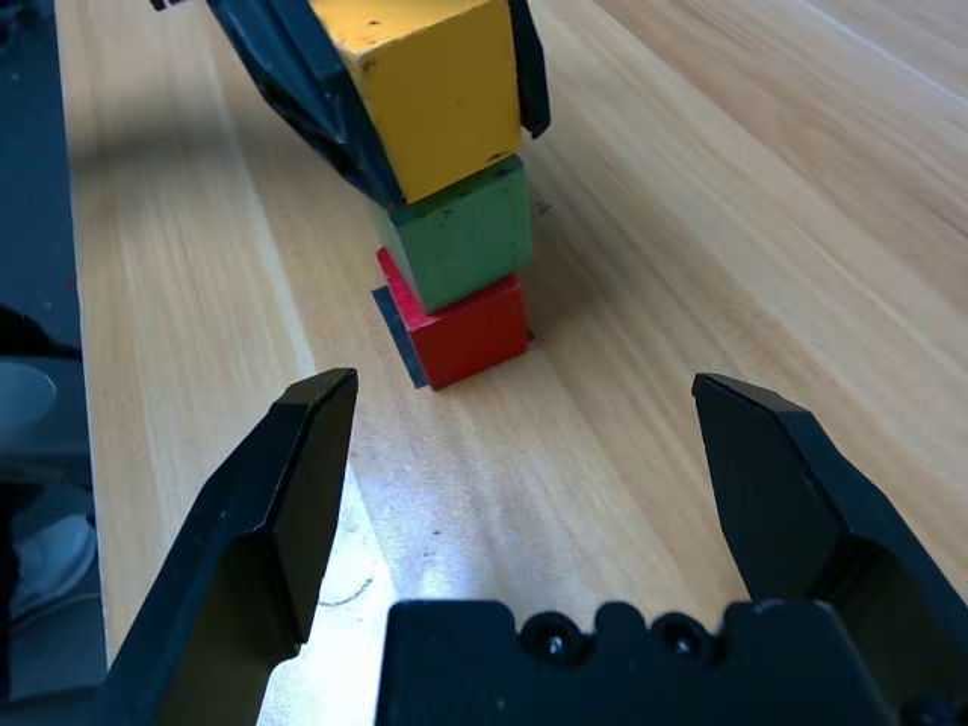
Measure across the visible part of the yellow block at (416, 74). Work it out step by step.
Actual span ≈ 3.9 cm
Endpoints: (363, 101), (510, 28)
Apparent span = √((510 - 363)² + (101 - 28)²) = 164 px
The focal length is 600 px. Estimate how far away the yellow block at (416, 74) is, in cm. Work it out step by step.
Distance = focal length · actual span / apparent span = 600 · 3.9 / 164 = 14.3 cm
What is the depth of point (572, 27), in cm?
33.7
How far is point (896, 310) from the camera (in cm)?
21.0
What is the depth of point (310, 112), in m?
0.135
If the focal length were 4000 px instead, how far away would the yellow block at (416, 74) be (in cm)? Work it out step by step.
Distance = focal length · actual span / apparent span = 4000 · 3.9 / 164 = 95.1 cm
